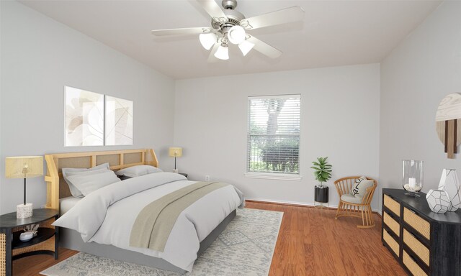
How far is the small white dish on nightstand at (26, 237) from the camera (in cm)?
237.5
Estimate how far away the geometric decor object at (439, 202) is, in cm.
201.8
